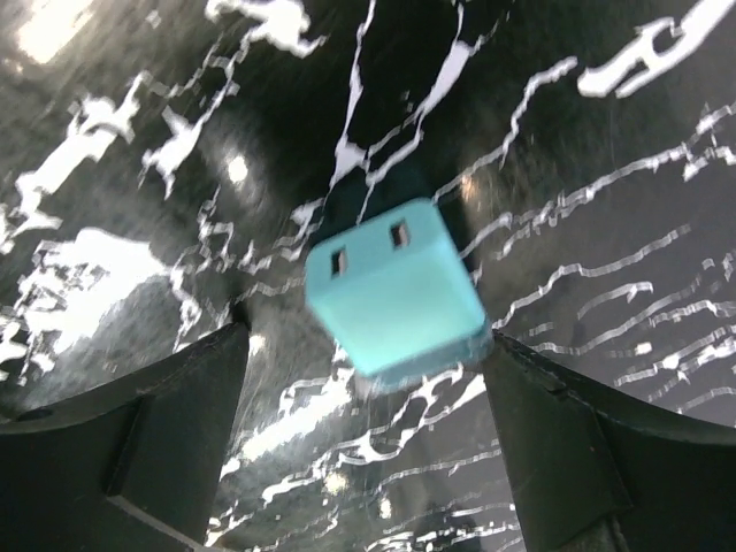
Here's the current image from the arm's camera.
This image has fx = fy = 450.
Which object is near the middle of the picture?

It is a teal block.

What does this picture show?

A teal block with two small rectangular features on one face sits between two dark gripper fingers on a black surface with white veins.

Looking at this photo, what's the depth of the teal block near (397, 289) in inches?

4.5

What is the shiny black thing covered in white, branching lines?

A marble-patterned surface

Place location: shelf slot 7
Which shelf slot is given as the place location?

The place location is shelf slot 7.

